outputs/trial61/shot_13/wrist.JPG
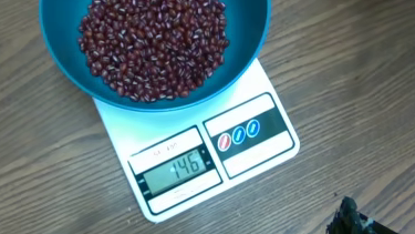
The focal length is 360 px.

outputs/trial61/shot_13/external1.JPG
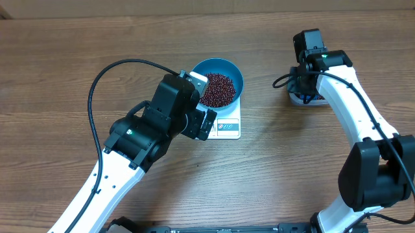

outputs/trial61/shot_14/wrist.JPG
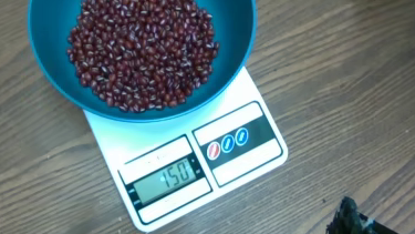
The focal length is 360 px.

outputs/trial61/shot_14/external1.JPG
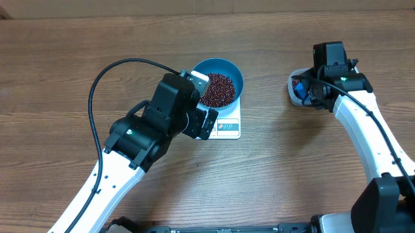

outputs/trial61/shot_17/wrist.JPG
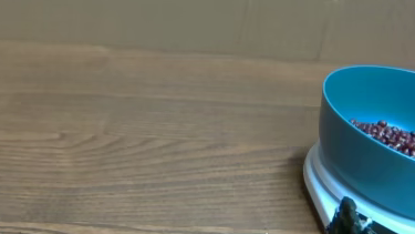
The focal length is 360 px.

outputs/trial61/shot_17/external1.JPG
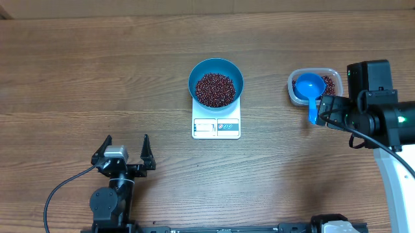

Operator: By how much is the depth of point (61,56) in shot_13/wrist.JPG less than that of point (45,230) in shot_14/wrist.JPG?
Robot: 2.2 inches
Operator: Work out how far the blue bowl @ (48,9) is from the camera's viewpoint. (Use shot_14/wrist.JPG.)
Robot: around 10.6 inches
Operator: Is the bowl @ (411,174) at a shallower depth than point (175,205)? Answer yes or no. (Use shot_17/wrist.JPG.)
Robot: yes
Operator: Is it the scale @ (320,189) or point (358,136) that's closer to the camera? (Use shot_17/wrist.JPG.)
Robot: point (358,136)
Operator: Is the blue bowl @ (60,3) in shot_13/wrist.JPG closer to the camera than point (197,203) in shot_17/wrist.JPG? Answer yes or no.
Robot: yes
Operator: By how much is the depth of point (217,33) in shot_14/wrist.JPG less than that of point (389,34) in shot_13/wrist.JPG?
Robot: 2.6 inches
